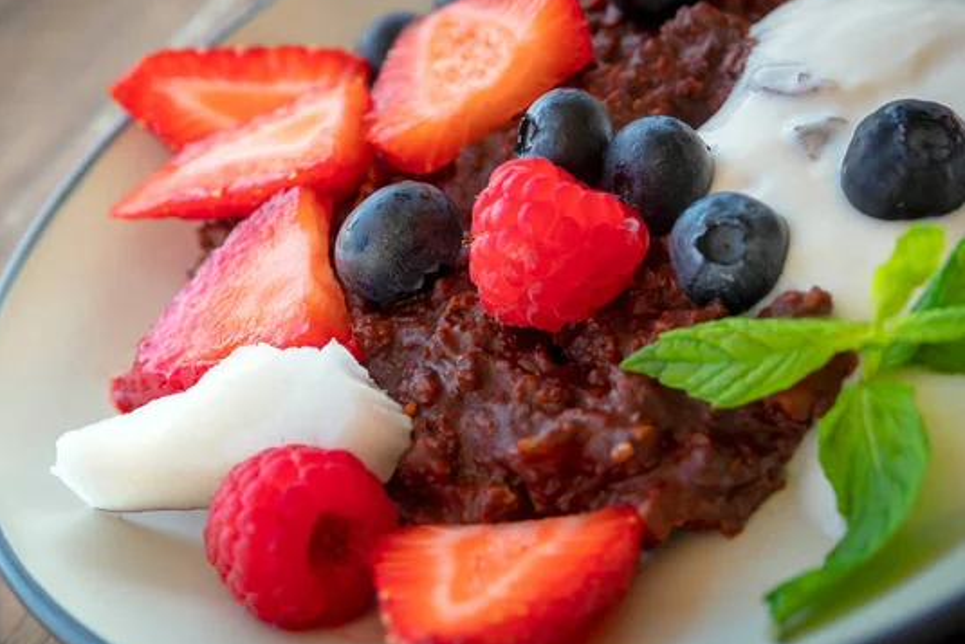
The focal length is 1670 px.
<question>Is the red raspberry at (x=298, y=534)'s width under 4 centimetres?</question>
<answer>Yes</answer>
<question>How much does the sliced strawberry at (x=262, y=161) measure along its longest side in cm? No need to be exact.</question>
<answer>Roughly 4 centimetres</answer>
